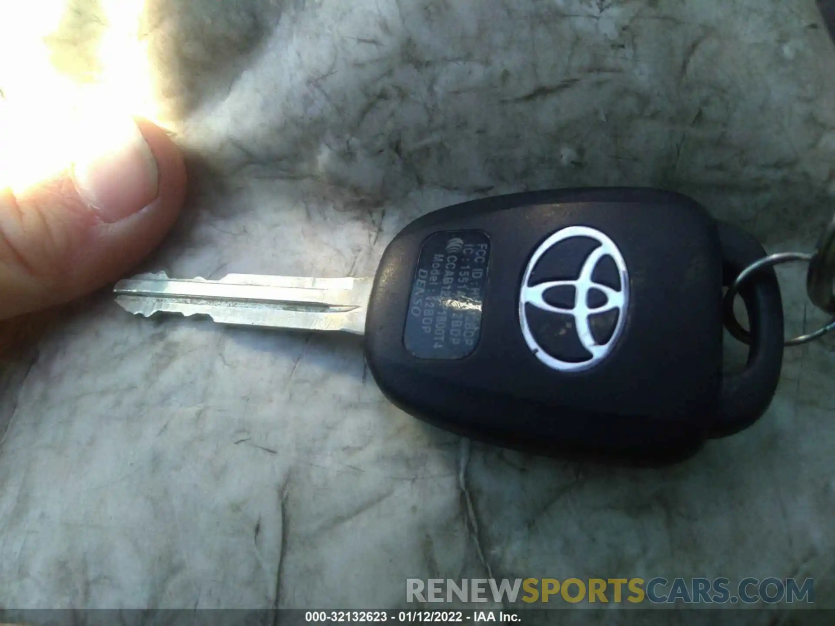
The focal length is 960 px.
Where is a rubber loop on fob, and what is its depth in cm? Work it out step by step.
Pixel: (762, 331)
Edges: (749, 425), (751, 236)
Apparent size = sqrt((751 - 749)^2 + (425 - 236)^2) = 189 px
Physical size ≈ 2.5 cm
Distance = focal length * physical size / apparent size = 960 * 2.5 / 189 = 12.7 cm
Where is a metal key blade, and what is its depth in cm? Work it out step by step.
Pixel: (254, 301)
Edges: (114, 291), (366, 305)
Apparent size = sqrt((366 - 114)^2 + (305 - 291)^2) = 252 px
Physical size ≈ 4.0 cm
Distance = focal length * physical size / apparent size = 960 * 4.0 / 252 = 15.2 cm
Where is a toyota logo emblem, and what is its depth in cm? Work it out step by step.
Pixel: (574, 298)
Edges: (563, 370), (584, 226)
Apparent size = sqrt((584 - 563)^2 + (370 - 226)^2) = 146 px
Physical size ≈ 2.0 cm
Distance = focal length * physical size / apparent size = 960 * 2.0 / 146 = 13.2 cm
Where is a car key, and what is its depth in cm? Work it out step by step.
Pixel: (541, 323)
Edges: (115, 288), (782, 338)
Apparent size = sqrt((782 - 115)^2 + (338 - 288)^2) = 669 px
Physical size ≈ 9.0 cm
Distance = focal length * physical size / apparent size = 960 * 9.0 / 669 = 12.9 cm
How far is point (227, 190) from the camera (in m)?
0.167
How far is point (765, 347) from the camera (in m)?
0.125
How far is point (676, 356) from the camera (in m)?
0.123
